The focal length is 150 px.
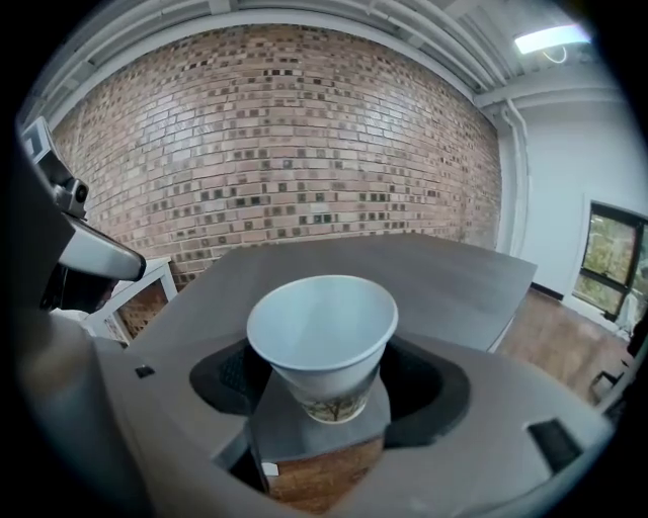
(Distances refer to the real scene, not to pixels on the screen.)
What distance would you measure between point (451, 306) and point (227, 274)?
1.805 ft

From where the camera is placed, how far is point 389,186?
2.896 feet

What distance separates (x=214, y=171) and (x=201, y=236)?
34.1 centimetres

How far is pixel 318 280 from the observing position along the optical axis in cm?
10.1

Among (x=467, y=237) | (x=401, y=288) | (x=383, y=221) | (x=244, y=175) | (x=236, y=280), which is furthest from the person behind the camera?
(x=467, y=237)

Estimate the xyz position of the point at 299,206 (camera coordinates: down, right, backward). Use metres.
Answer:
(-0.264, -0.145, -0.778)

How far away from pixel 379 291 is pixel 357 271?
1.032ft

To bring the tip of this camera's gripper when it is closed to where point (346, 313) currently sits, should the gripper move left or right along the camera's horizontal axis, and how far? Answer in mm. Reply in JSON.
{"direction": "right", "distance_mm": 20}

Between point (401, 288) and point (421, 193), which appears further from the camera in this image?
point (421, 193)

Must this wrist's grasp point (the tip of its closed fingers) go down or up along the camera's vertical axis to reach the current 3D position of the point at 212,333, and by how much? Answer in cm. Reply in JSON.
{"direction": "down", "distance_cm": 6.4}

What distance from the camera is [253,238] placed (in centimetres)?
75.5

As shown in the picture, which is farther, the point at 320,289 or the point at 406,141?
the point at 406,141

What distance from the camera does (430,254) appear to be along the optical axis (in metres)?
0.499

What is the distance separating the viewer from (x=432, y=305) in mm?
229

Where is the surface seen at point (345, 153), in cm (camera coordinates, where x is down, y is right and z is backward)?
(-58.3, 10.8, -75.8)

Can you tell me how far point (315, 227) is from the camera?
830 millimetres

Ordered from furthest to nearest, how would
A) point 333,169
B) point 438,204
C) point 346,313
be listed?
point 438,204
point 333,169
point 346,313

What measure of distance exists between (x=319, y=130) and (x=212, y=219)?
740mm

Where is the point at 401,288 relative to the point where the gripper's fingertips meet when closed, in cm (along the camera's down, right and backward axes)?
(1.4, 16.2, -18.7)

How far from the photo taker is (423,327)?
0.185 metres

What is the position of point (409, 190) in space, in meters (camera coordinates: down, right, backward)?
(-0.457, 0.573, -0.931)

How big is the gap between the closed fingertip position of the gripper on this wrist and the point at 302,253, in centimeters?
49.4

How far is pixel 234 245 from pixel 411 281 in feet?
2.653

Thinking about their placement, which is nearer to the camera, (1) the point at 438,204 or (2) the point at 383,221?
(2) the point at 383,221

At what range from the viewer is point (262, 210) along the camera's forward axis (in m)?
0.732

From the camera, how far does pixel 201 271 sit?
2.343ft

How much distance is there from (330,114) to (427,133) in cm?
78.8
